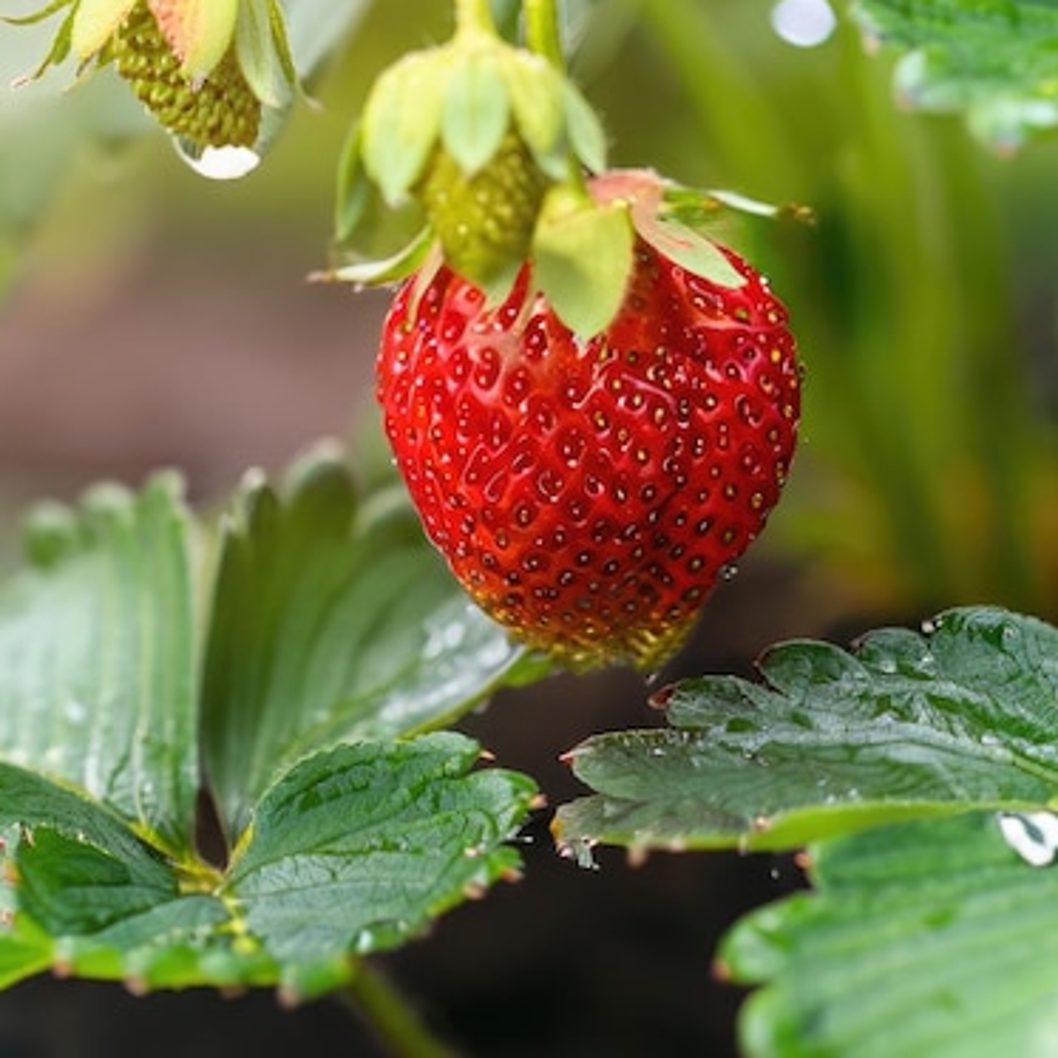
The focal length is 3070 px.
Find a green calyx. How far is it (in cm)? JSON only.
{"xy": [180, 32], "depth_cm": 25.6}
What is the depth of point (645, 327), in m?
0.257
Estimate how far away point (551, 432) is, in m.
0.256
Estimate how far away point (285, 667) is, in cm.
31.6
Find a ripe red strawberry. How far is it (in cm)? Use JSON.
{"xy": [594, 449], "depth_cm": 25.6}
